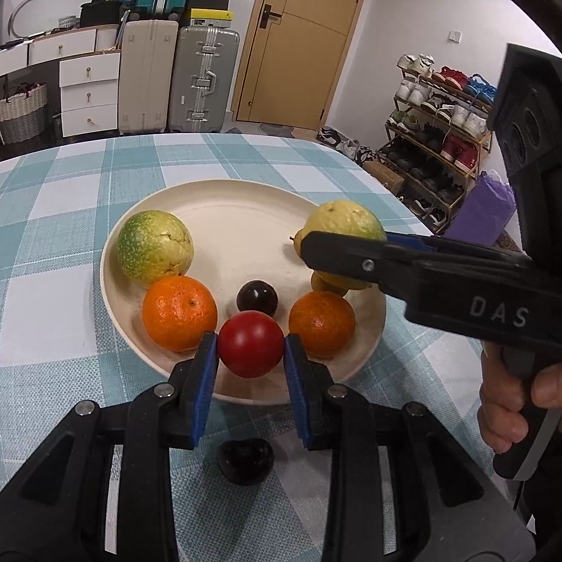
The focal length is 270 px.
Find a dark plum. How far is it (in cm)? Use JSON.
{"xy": [257, 296], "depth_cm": 18.1}
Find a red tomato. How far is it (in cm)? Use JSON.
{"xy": [250, 344], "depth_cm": 11.3}
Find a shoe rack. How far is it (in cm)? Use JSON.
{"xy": [440, 130], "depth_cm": 134.1}
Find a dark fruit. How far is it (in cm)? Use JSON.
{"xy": [245, 458], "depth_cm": 11.1}
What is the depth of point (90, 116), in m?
1.214
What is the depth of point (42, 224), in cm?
21.7
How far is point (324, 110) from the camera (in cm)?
257.8
